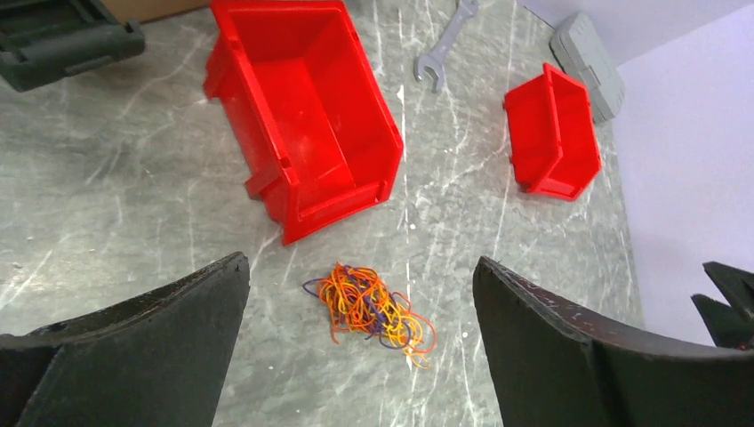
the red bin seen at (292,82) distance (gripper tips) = 0.282 m
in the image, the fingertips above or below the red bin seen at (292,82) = below
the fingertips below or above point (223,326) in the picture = above
